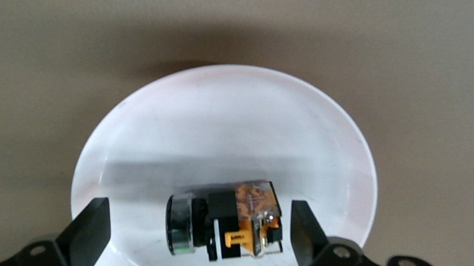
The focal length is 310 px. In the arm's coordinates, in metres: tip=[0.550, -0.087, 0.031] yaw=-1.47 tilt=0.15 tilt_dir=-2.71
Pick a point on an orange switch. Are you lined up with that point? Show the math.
Orange switch: at (225, 226)
Where the gripper would land: (203, 173)
Offset right in the picture ≈ 0.013 m
Offset up in the picture ≈ -0.015 m
Picture right, in the arm's axes = (cos(yaw), sin(yaw)) = (cos(-1.47), sin(-1.47)) = (0.101, -0.995)
Picture up, in the arm's axes = (-sin(yaw), cos(yaw)) = (0.995, 0.101)
Move = offset right * picture right + offset up * picture up = 0.013 * (0.101, -0.995) + (-0.015) * (0.995, 0.101) = (-0.014, -0.014) m
Goal = tip + move = (0.550, -0.087) + (-0.014, -0.014) = (0.536, -0.101) m
Length of the move = sqrt((-0.014)^2 + (-0.014)^2) = 0.01980 m
Lined up (within 0.02 m)? 0.01980 < 0.02, so yes
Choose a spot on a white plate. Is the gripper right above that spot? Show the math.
White plate: at (229, 110)
Where the gripper would land: (203, 173)
Offset right in the picture ≈ 0.017 m
Offset up in the picture ≈ 0.043 m
Picture right, in the arm's axes = (cos(yaw), sin(yaw)) = (cos(-1.47), sin(-1.47)) = (0.101, -0.995)
Picture up, in the arm's axes = (-sin(yaw), cos(yaw)) = (0.995, 0.101)
Move = offset right * picture right + offset up * picture up = 0.017 * (0.101, -0.995) + 0.043 * (0.995, 0.101) = (0.045, -0.013) m
Goal = tip + move = (0.550, -0.087) + (0.045, -0.013) = (0.595, -0.100) m
Length of the move = sqrt(0.045^2 + (-0.013)^2) = 0.047 m
Lined up (within 0.02 m)? 0.047 >= 0.02, so no
